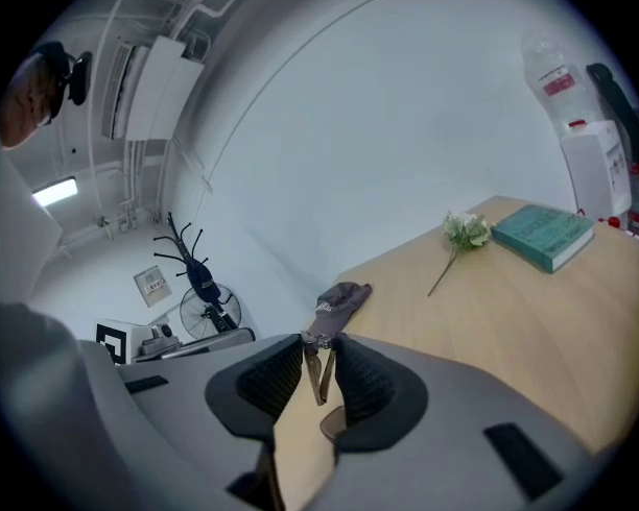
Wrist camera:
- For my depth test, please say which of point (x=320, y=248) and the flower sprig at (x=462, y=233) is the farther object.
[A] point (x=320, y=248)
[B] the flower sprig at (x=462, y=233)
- A
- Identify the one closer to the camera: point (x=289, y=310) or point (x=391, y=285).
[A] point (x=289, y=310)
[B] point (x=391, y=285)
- B
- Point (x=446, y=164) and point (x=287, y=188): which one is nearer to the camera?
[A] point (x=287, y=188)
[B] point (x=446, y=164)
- B
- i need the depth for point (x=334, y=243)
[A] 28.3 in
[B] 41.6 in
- B
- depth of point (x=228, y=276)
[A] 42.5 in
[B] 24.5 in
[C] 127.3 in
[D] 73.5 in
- D
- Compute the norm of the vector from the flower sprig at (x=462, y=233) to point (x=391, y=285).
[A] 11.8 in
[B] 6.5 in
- A
